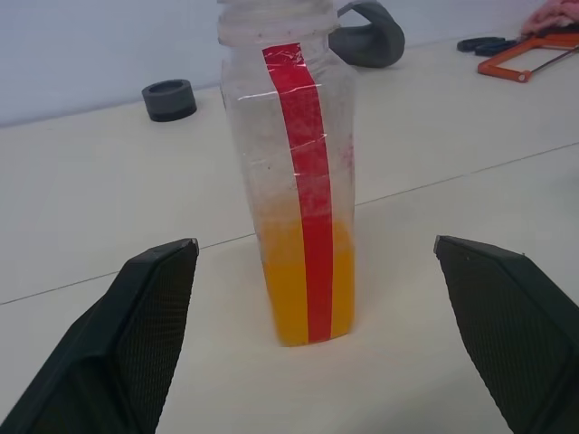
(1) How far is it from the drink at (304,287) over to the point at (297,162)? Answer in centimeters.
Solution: That's roughly 5.9 cm.
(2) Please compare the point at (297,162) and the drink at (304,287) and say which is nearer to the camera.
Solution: The point at (297,162) is in front.
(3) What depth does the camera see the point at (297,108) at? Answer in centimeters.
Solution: It's 11.7 cm away.
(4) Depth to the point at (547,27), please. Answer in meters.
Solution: That's 0.598 m.
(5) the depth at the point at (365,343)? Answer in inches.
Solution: I'd estimate 7.1 in.
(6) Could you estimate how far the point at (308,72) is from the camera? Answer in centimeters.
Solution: The camera is 11.6 cm from the point at (308,72).
